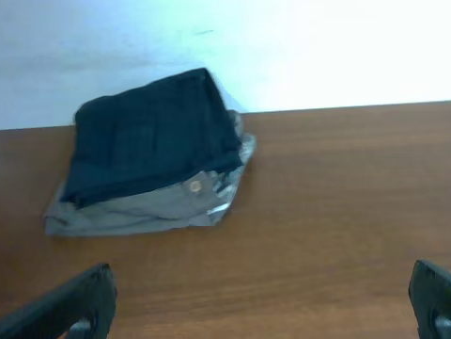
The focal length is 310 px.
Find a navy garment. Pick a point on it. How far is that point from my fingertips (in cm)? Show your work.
Where the fingertips would meet: pixel (262, 278), depth ≈ 9.5 cm
Navy garment: pixel (156, 136), depth ≈ 47.6 cm
Forward = object depth − fingertip depth = 47.6 − 9.5 = 38.1 cm
Right of the fingertips ≈ -16.9 cm
Down from the fingertips ≈ -8.7 cm
Total distance = √(forward² + right² + down²) = √(38.1² + (-16.9)² + (-8.7)²) = 42.6 cm
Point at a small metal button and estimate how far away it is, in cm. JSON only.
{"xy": [195, 185], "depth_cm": 40.9}
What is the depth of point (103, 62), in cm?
55.4
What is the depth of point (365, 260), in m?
0.378
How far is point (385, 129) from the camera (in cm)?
59.2
